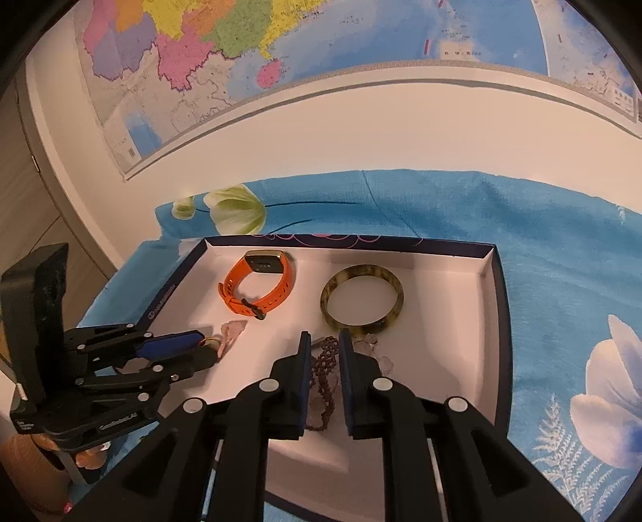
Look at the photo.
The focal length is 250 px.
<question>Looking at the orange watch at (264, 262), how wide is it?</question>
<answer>2.6 inches.</answer>
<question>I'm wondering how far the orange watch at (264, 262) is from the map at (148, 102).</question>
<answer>14.3 inches.</answer>
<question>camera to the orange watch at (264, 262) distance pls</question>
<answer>8.7 inches.</answer>
